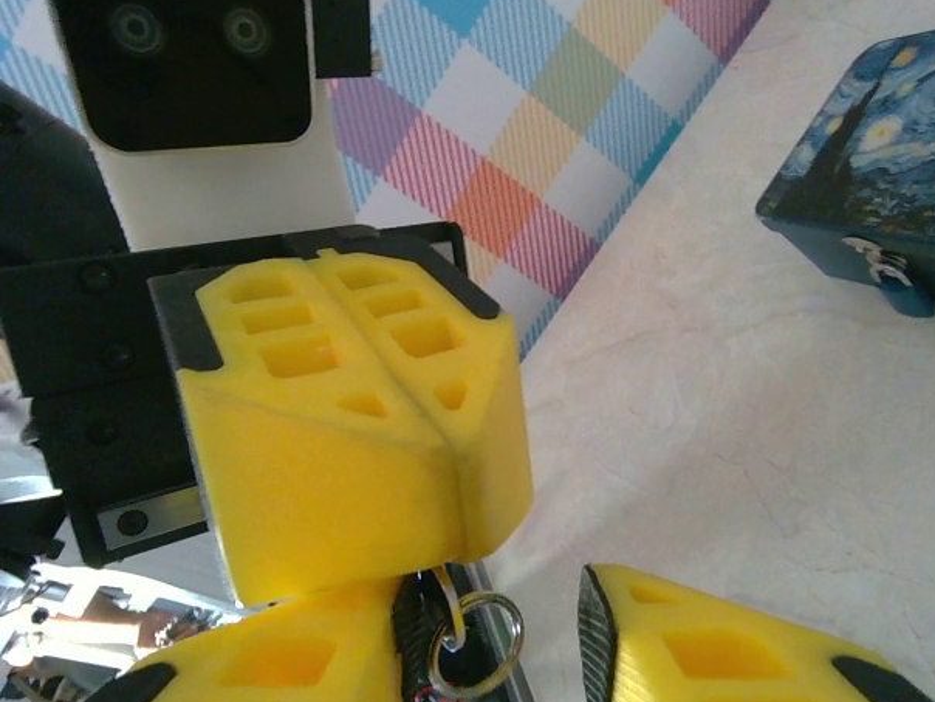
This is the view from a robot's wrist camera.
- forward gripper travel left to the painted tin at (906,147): 0.269 m
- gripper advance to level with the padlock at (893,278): 0.258 m
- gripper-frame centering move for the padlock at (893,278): Right 0.224 m, down 0.032 m
